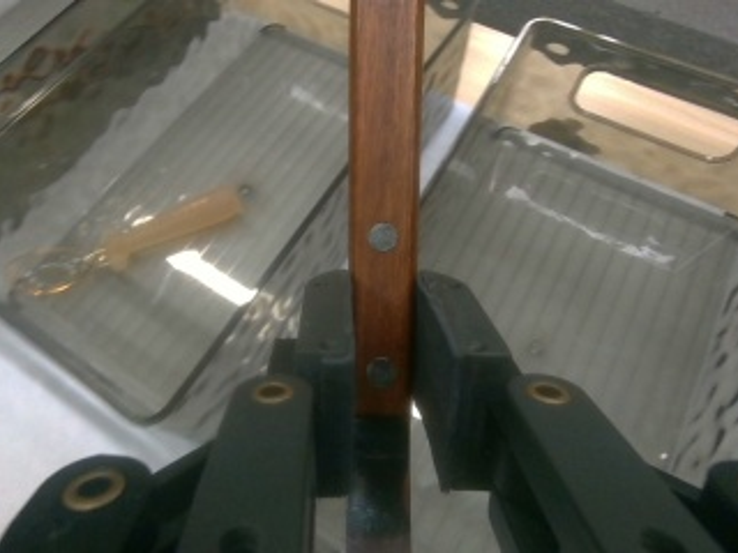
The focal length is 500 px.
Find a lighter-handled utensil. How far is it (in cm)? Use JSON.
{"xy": [44, 270], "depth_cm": 27.8}
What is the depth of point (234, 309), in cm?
26.9
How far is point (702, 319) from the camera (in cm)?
25.8
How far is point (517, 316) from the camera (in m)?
0.26
